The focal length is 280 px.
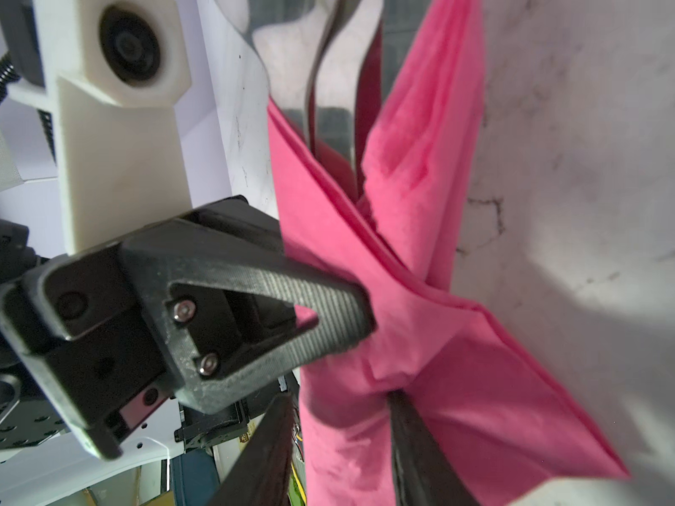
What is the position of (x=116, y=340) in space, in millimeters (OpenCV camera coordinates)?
(-76, 28, 98)

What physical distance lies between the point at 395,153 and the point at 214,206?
0.090 metres

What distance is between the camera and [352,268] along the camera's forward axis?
3.03 inches

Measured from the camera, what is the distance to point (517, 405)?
8.3 centimetres

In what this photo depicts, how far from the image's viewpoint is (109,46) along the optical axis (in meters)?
0.085

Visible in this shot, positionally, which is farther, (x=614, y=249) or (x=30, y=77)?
(x=30, y=77)

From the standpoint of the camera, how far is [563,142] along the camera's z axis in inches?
2.48

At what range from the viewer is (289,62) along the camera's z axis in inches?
2.62

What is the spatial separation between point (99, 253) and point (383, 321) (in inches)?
3.49

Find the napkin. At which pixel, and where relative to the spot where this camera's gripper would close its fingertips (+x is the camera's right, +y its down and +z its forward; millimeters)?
(419,329), offset (22, -30, -22)

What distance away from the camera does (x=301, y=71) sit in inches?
2.61

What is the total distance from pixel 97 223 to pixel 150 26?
0.067 metres

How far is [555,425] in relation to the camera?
7.7 cm

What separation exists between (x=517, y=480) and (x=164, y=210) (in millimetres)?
156

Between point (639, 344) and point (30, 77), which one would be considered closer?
point (639, 344)

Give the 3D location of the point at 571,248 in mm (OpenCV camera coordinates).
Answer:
(55, -1, 68)

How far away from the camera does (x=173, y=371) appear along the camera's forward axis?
0.357 ft
